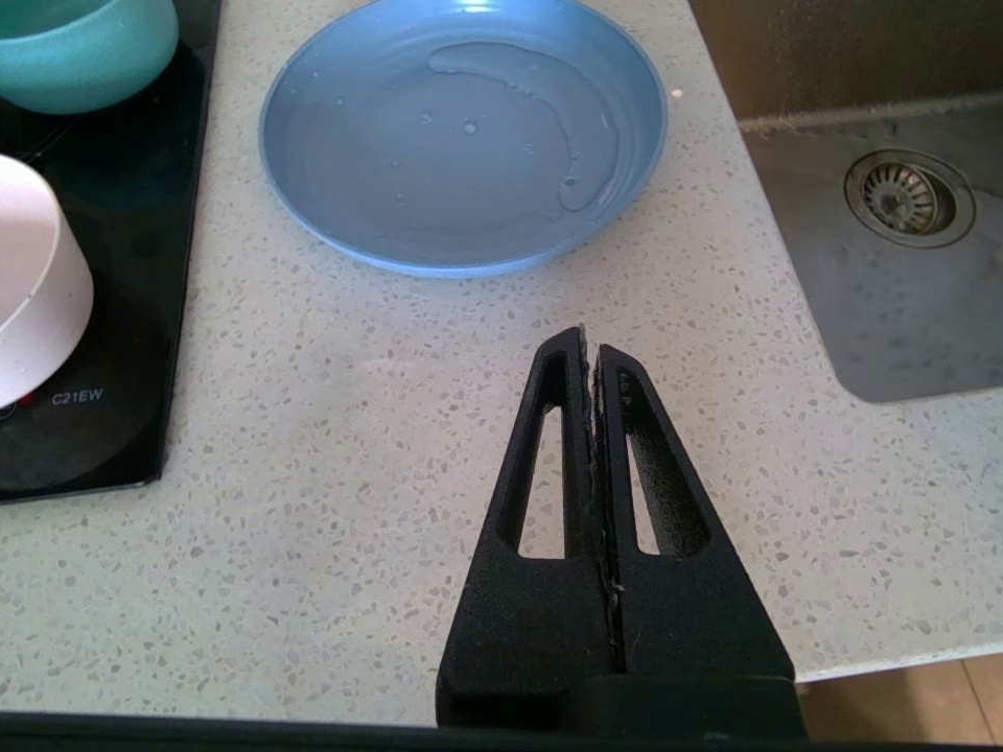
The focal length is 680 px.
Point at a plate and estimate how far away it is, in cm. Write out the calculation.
Pixel: (462, 136)
Opposite edges: (260, 139), (663, 139)
Size in the image = 663 - 260 = 403 px
Actual size ≈ 20.2 cm
Depth = focal length * actual size / size in the image = 680 * 20.2 / 403 = 34.1 cm
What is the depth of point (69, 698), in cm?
25.0
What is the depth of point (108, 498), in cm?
28.7
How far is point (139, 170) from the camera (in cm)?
37.1
